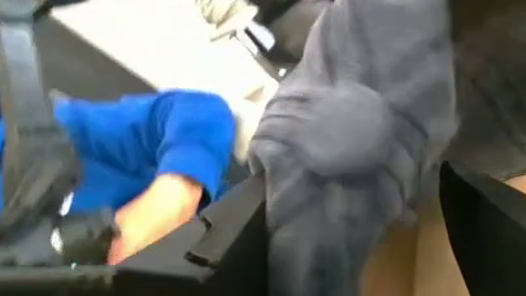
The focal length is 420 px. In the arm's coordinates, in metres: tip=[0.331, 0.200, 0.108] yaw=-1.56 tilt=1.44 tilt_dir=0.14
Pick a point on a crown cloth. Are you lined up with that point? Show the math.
Crown cloth: pixel (337, 194)
Going straight down, the gripper lands at: (368, 175)
Gap right in the image ≈ 0.004 m
Gap up in the image ≈ -0.022 m
Image right, in the arm's axes = (cos(yaw), sin(yaw)) = (cos(-1.56), sin(-1.56)) = (0.011, -1.000)
Image up, in the arm's axes = (-sin(yaw), cos(yaw)) = (1.000, 0.011)
Move = gap right · image right + gap up · image up = 0.004 · (0.011, -1.000) + (-0.022) · (1.000, 0.011) = (-0.022, -0.004) m
New position = tip + move = (0.331, 0.200) + (-0.022, -0.004) = (0.309, 0.196) m
Length of the move = √((-0.022)² + (-0.004)²) = 0.022 m
Lined up (within 0.02 m)? 0.022 ≥ 0.02, so no
